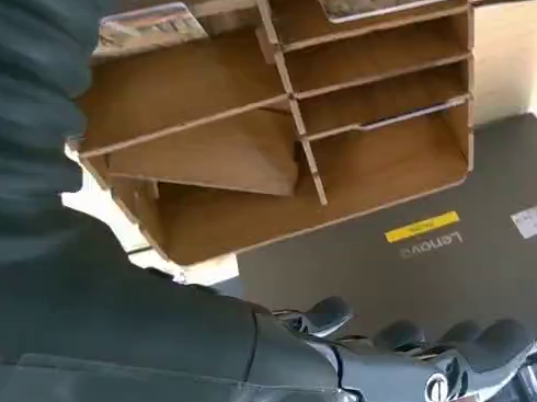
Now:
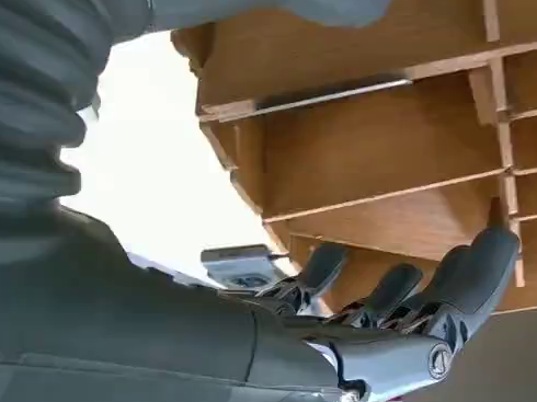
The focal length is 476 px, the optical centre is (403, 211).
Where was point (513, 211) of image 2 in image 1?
[302, 132]
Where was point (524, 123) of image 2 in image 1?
[296, 56]
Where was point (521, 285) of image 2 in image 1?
[324, 203]
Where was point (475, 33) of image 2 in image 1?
out of view
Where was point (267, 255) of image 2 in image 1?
hidden
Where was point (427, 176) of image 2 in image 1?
[226, 105]
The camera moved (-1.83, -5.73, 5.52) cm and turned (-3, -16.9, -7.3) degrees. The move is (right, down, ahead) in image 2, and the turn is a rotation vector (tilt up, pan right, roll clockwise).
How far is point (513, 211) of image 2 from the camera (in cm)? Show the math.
Same point in image 1: (302, 132)
Lens distortion: small
Corrected for the turn = (302, 132) rotated by (3, 16.9, 7.3) degrees = (456, 104)
Parallax in y = 104 - 211 = -107 px
Pixels from centre = 104 - 211 = -107 px
Depth = (focal length · move down - pixels from centre · move ahead) / parallax = (476 · (-5.73) - (-107) · 5.52) / (-107) = (-2727.48 - (-590.64)) / (-107) = -2136.84 / (-107) = 20.0 cm
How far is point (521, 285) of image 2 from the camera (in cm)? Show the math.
Same point in image 1: (324, 203)
Lens distortion: small
Corrected for the turn = (324, 203) rotated by (3, 16.9, 7.3) degrees = (468, 177)
Parallax in y = 177 - 285 = -108 px
Pixels from centre = 177 - 211 = -34 px
Depth = (focal length · move down - pixels from centre · move ahead) / parallax = (476 · (-5.73) - (-34) · 5.52) / (-108) = (-2727.48 - (-187.68)) / (-108) = -2539.8 / (-108) = 23.5 cm
